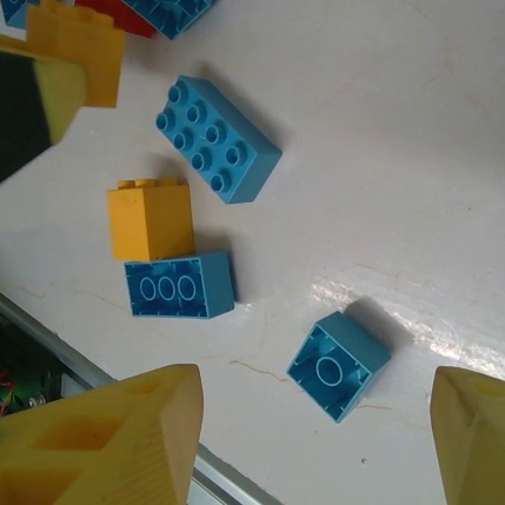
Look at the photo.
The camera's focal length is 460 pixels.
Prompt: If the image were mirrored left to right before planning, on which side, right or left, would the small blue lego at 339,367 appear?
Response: Left

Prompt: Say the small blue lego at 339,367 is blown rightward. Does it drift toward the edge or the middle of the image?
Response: The edge

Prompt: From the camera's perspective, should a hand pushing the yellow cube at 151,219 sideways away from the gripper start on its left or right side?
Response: Right

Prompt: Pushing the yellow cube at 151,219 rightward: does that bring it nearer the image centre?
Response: Yes

